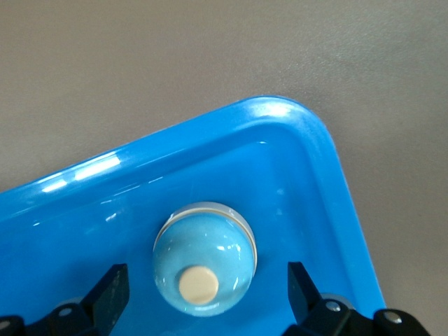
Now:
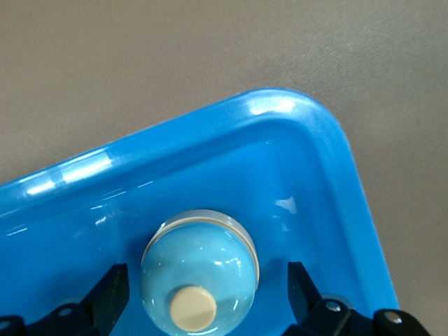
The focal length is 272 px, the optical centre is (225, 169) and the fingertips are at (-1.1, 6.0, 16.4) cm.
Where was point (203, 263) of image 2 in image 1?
[207, 247]
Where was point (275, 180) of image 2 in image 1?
[271, 176]
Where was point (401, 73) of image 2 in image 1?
[385, 80]
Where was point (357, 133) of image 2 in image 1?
[345, 134]
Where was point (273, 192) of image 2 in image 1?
[269, 187]
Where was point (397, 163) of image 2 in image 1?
[382, 160]
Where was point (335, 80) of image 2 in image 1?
[326, 86]
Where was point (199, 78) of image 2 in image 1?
[204, 85]
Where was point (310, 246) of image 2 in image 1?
[302, 236]
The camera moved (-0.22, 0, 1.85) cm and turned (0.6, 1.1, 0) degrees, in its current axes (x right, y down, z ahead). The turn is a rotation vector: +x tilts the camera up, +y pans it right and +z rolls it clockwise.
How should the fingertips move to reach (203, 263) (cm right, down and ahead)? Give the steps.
In image 1: (207, 247)
Lens distortion: small
Corrected for the turn = (207, 247) rotated by (-0.6, -1.1, 0) degrees = (202, 250)
Shift in y = 250 - 263 = -13 px
Pixels from centre = 250 - 169 = 81 px
Depth = (focal length * move down - pixels from centre * move ahead) / shift = (272 * 0 - 81 * 1.85) / (-13) = (0 - 149.85) / (-13) = -149.85 / (-13) = 11.5 cm
Right of the camera = (x - centre x) * depth / focal length = (203 - 225) * 11.5 / 272 = -0.9 cm
Down from the camera = (y - centre y) * depth / focal length = (263 - 169) * 11.5 / 272 = 4.0 cm
Offset = (right, down, depth) - fingertips = (-0.9, 4.0, 11.5) - (-1.1, 6.0, 16.4) = (0.2, -2.0, -4.9) cm
Between the fingers? no
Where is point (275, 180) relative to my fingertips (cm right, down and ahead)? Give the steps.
In image 1: (271, 176)
Lens distortion: small
Corrected for the turn = (271, 176) rotated by (-0.6, -1.1, 0) degrees = (266, 179)
Shift in x = 266 - 275 = -9 px, too small to triangulate
Depth by eye ~ 15.0 cm
Right of the camera = (x - centre x) * depth / focal length = (275 - 225) * 15.0 / 272 = 2.8 cm
Down from the camera = (y - centre y) * depth / focal length = (180 - 169) * 15.0 / 272 = 0.6 cm
Offset = (right, down, depth) - fingertips = (2.8, 0.6, 15.0) - (-1.1, 6.0, 16.4) = (3.9, -5.4, -1.4) cm
Between the fingers? no
